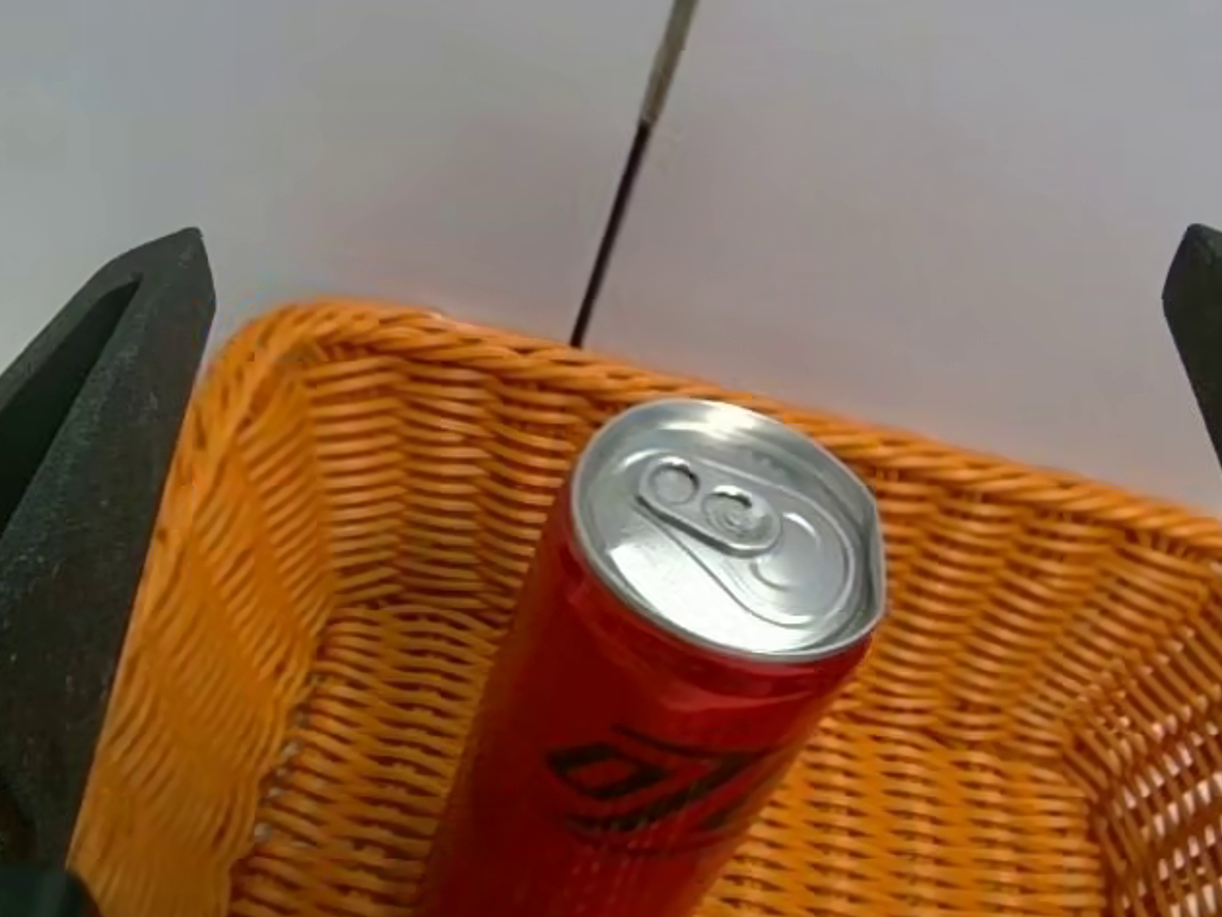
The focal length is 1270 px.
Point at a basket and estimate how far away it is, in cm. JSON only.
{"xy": [1073, 778], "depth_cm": 36.0}
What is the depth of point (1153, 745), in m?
0.345
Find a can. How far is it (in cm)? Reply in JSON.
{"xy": [663, 706], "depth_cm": 19.3}
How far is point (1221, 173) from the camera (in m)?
0.285
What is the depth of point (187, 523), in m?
0.269
